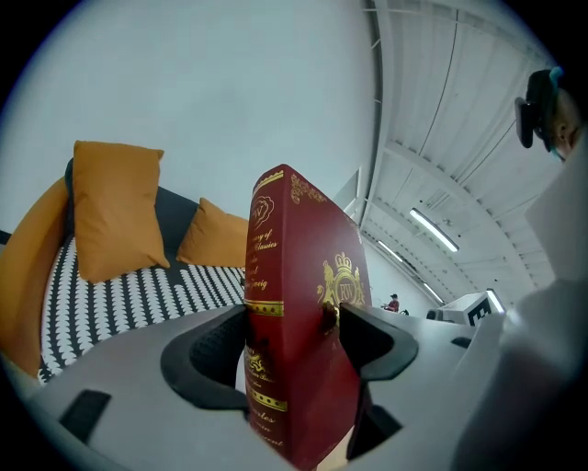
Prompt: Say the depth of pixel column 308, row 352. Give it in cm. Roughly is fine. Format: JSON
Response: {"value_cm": 7}

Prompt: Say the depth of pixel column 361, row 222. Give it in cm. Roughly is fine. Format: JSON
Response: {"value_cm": 469}

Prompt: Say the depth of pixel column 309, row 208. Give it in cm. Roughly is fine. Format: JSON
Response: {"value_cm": 10}

